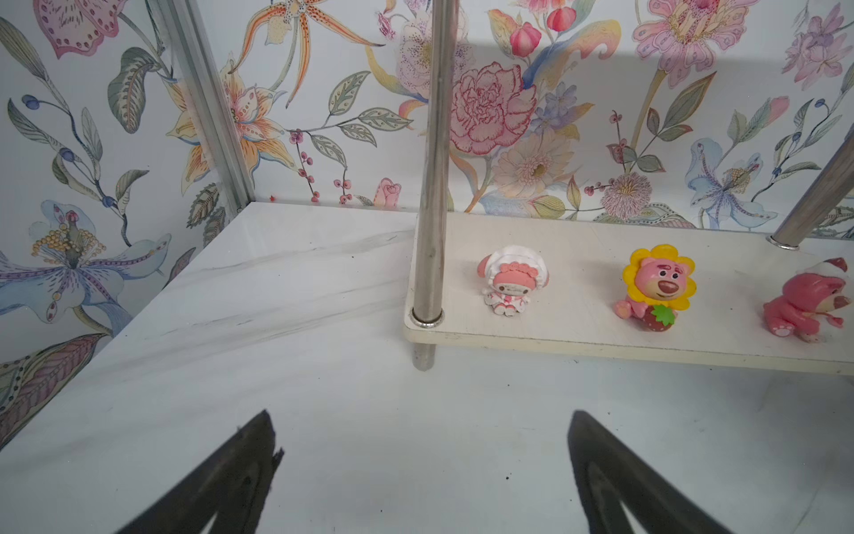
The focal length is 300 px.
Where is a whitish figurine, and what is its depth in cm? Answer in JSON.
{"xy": [514, 271], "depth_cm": 24.4}
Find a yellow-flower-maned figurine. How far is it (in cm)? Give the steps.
Pixel: (656, 275)
Edges: (643, 321), (673, 247)
Apparent size = sqrt((673 - 643)**2 + (321 - 247)**2) = 80 px
Real size ~ 6.5 cm
Depth = focal length * real size / apparent size = 300 * 6.5 / 80 = 24.4 cm
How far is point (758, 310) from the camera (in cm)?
28.9
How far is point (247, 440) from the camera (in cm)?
8.2
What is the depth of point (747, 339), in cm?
26.2
